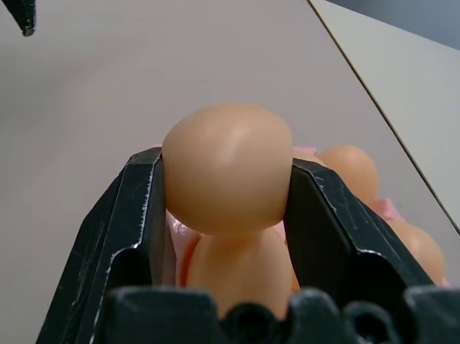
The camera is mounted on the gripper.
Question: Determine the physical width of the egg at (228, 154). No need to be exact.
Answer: That'd be about 3 cm.

